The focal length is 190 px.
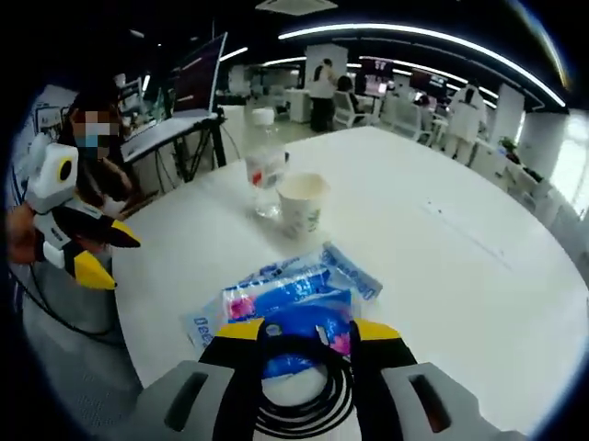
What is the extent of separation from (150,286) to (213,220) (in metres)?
0.163

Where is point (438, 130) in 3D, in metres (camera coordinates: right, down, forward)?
(1.984, -1.456, 2.063)

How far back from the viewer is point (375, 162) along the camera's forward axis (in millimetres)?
537

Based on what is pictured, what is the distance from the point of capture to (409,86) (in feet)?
7.045

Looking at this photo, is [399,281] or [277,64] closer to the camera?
[399,281]

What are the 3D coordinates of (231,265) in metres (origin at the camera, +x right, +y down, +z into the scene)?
(-0.101, 0.051, 0.260)

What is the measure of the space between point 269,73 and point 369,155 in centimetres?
462.2

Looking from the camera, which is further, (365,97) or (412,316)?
(365,97)

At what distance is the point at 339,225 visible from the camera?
324 mm

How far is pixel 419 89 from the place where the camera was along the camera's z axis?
2049 millimetres

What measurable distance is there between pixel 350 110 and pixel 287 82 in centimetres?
241.1

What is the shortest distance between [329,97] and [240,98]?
8.072 ft

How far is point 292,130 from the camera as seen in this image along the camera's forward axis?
327.3 centimetres

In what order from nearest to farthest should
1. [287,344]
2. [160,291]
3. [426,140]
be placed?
[287,344]
[160,291]
[426,140]

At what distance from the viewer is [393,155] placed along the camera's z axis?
23.44 inches

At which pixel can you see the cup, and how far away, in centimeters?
(303, 202), 23.9 centimeters

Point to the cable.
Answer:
(304, 390)

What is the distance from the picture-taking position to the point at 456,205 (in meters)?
0.392

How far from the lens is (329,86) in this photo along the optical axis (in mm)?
2402
